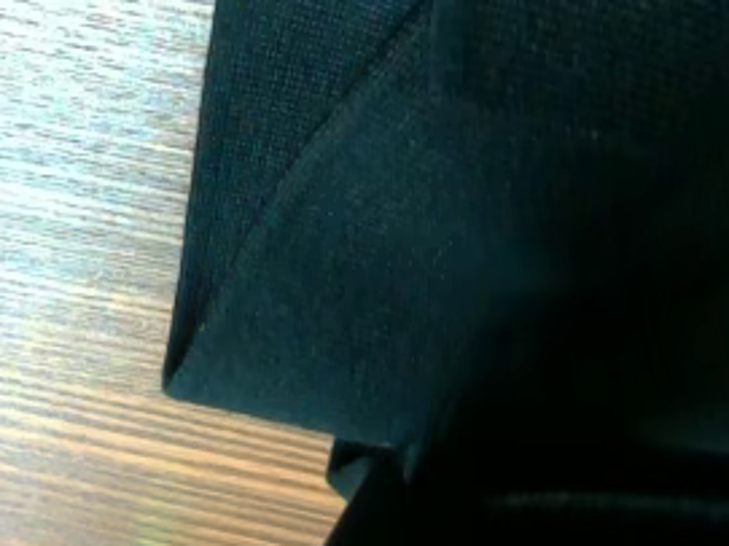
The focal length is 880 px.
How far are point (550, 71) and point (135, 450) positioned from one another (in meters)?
0.14

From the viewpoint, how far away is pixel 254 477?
0.19 m

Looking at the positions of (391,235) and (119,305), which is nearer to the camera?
(391,235)

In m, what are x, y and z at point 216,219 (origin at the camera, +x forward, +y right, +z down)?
(0.118, -0.019, -0.007)

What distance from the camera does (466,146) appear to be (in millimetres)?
93

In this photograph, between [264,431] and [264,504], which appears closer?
[264,431]

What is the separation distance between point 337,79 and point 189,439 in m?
0.11

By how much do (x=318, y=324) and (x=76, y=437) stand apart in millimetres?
94

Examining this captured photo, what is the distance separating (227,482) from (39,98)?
0.11 meters

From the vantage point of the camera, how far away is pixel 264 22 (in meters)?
0.09

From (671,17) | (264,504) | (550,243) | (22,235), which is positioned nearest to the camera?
(671,17)

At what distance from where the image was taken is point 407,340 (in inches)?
4.54

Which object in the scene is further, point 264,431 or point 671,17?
point 264,431

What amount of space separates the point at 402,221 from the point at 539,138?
0.02m

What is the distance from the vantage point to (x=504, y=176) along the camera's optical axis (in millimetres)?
95

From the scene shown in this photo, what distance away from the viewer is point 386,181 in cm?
9.9

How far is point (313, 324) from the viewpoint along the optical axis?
116 mm

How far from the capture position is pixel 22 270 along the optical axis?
0.14 meters

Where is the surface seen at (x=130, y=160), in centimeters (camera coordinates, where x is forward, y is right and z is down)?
(12.1, -3.2, -1.6)

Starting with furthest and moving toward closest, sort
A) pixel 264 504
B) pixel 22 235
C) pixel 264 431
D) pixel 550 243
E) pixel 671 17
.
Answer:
pixel 264 504
pixel 264 431
pixel 22 235
pixel 550 243
pixel 671 17

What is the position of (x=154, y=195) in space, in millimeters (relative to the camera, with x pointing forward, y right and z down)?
(126, -30, -11)

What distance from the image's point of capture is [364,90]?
0.09 metres

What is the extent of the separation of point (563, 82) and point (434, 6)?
0.58 inches
